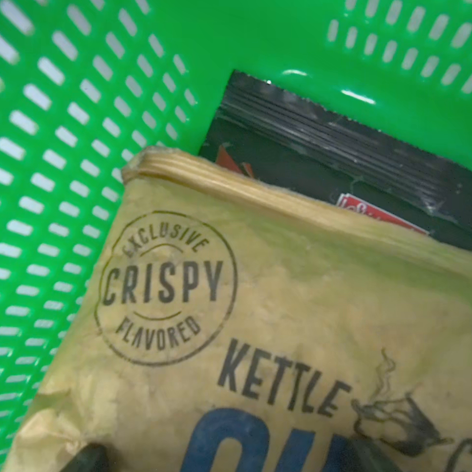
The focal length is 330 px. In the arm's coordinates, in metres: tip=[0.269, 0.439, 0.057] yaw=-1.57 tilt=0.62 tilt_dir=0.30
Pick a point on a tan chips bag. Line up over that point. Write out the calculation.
Tan chips bag: at (277, 325)
Where the gripper would land: (222, 455)
Gap right in the picture ~ 0.016 m
Gap up in the picture ~ 0.034 m
Picture right, in the arm's axes = (cos(yaw), sin(yaw)) = (cos(-1.57), sin(-1.57)) = (0.001, -1.000)
Picture up, in the arm's axes = (-sin(yaw), cos(yaw)) = (1.000, 0.001)
Move = gap right * picture right + gap up * picture up = 0.016 * (0.001, -1.000) + 0.034 * (1.000, 0.001) = (0.034, -0.016) m
New position = tip + move = (0.269, 0.439) + (0.034, -0.016) = (0.303, 0.423) m
Distance to move = sqrt(0.034**2 + (-0.016)**2) = 0.038 m
Lined up already (within 0.02 m)? 0.038 >= 0.02, so no
